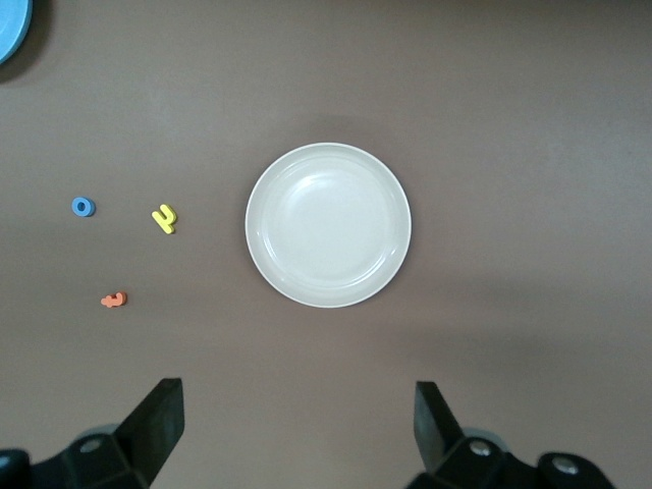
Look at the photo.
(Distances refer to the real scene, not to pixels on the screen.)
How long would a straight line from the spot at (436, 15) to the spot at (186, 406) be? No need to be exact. 596 millimetres
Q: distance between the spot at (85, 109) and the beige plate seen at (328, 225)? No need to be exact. 340 millimetres
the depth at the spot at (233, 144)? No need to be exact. 488 millimetres
